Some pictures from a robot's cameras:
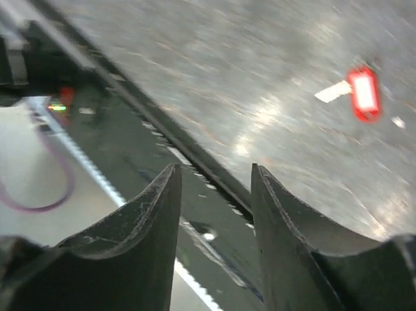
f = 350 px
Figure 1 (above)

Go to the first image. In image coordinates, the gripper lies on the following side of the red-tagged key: left.
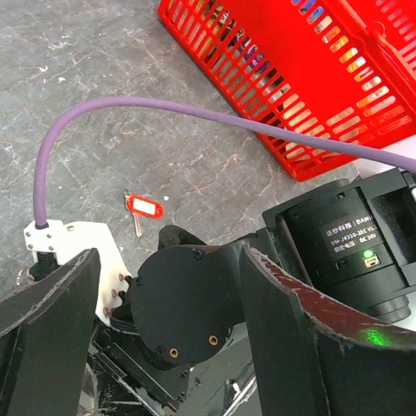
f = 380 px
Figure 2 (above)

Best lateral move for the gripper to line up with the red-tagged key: left.
